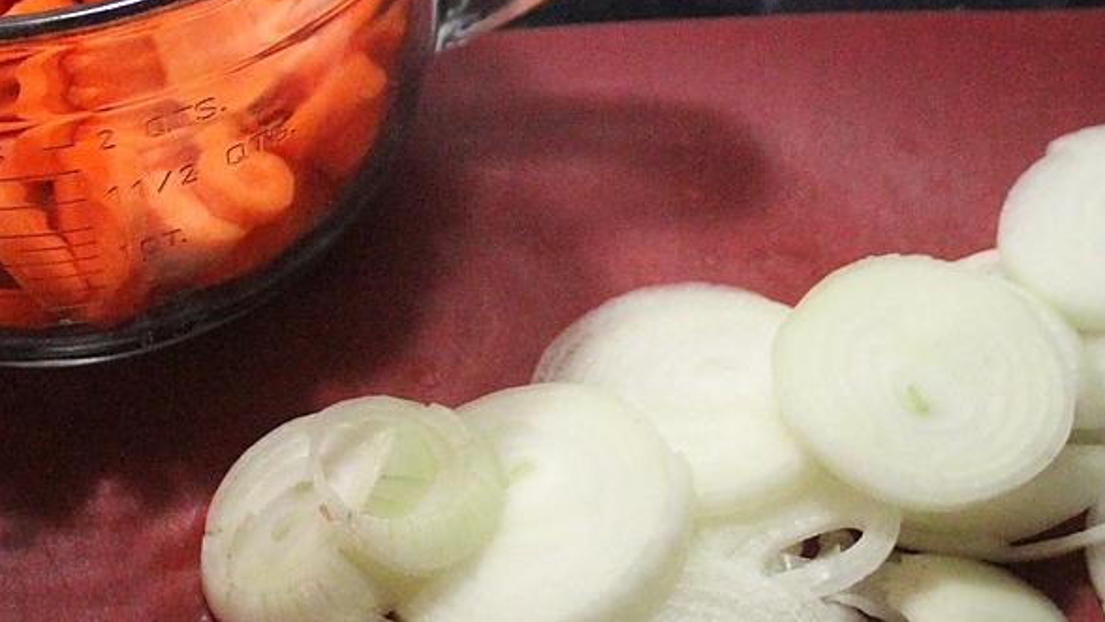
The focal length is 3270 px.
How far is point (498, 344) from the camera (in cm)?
71.5
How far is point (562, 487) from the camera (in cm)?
65.1
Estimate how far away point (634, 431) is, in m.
0.66
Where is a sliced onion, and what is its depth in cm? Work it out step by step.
Location: (921, 382)
Endpoints: (775, 339), (1070, 425)
Apparent size = √((1070 - 775)² + (425 - 339)²) = 307 px
Real size ≈ 6.2 cm
Distance from the camera = focal length · real size / apparent size = 3270 · 6.2 / 307 = 66.0 cm
